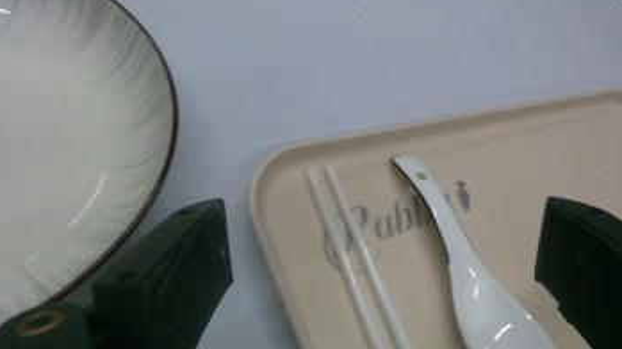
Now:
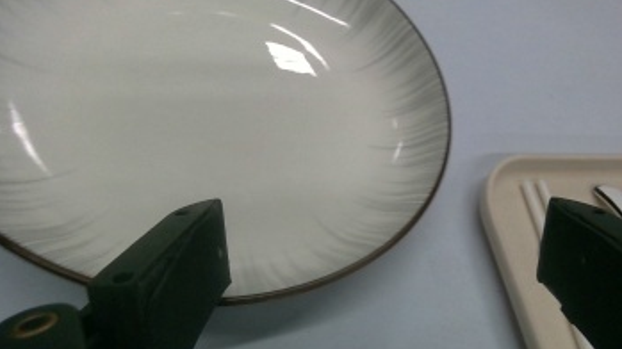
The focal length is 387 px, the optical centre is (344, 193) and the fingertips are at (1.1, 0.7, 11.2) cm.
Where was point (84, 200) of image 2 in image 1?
out of view
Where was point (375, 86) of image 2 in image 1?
[112, 100]
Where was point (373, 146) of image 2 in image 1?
[108, 167]
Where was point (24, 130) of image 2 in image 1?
out of view
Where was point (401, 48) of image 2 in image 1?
[134, 53]
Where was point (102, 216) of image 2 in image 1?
out of view
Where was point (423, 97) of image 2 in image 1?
[156, 104]
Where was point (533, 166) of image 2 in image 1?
[317, 151]
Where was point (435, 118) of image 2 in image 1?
[164, 126]
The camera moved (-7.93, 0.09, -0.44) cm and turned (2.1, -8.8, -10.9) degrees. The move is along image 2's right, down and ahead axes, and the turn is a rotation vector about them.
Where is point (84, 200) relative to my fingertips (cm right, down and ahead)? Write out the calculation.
Match in image 1: out of view, so can't triangulate
Estimated depth ≈ 12.1 cm
Right of the camera = (x − centre x) × depth ÷ focal length = (84 − 344) × 12.1 ÷ 387 = -8.1 cm
Down from the camera = (y − centre y) × depth ÷ focal length = (200 − 193) × 12.1 ÷ 387 = 0.2 cm
Offset = (right, down, depth) − fingertips = (-8.1, 0.2, 12.1) − (1.1, 0.7, 11.2) = (-9.2, -0.5, 0.9) cm
Would the fingertips close on that exact spot? no
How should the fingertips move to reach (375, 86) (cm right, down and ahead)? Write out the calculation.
Match in image 1: (112, 100)
Lens distortion: small
With the camera's turn undone = (112, 100) rotated by (-2.1, 8.8, 10.9) degrees = (206, 87)
Shift in x = 206 − 375 = -169 px
Pixels from centre = 206 − 344 = -138 px
Depth = (focal length × move right − pixels from centre × move ahead) ÷ shift = (387 × (-7.93) − (-138) × (-0.44)) ÷ (-169) = (-3068.91 − 60.72) ÷ (-169) = -3129.63 ÷ (-169) = 18.5 cm
Right of the camera = (x − centre x) × depth ÷ focal length = (375 − 344) × 18.5 ÷ 387 = 1.5 cm
Down from the camera = (y − centre y) × depth ÷ focal length = (86 − 193) × 18.5 ÷ 387 = -5.1 cm
Offset = (right, down, depth) − fingertips = (1.5, -5.1, 18.5) − (1.1, 0.7, 11.2) = (0.4, -5.8, 7.3) cm
Would the fingertips close on that exact spot? no
